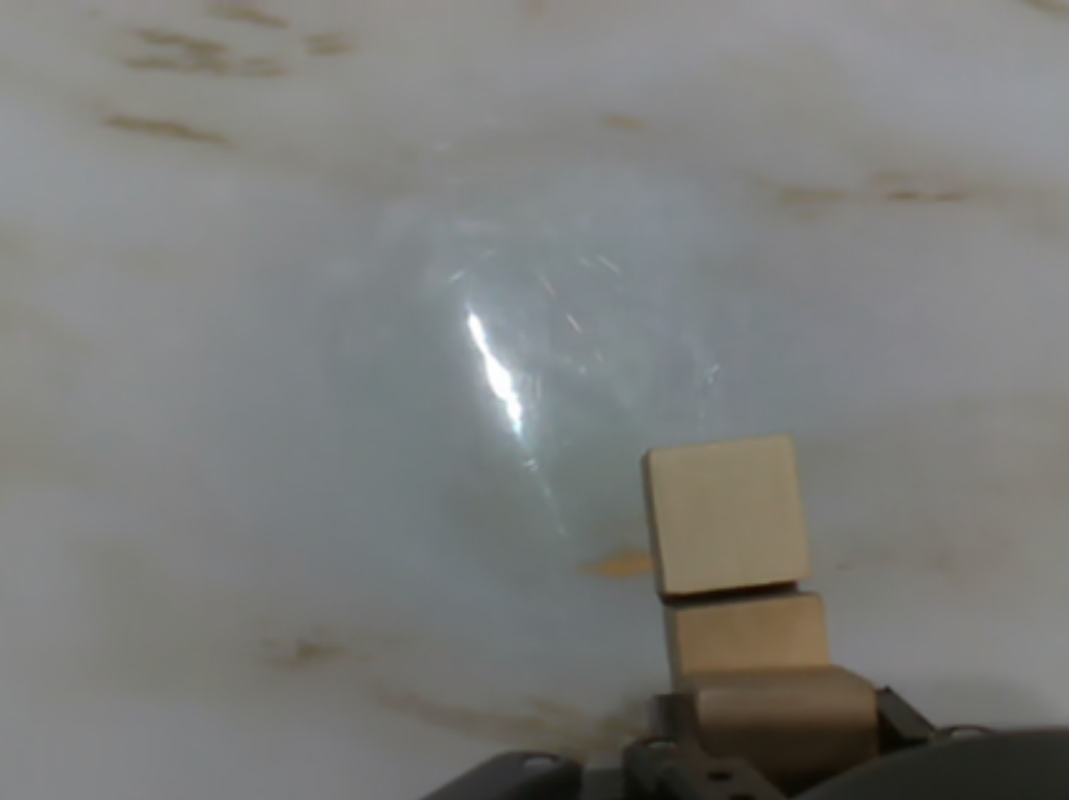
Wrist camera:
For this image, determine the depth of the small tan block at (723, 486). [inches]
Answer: 9.0
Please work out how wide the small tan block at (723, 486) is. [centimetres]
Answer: 3.1
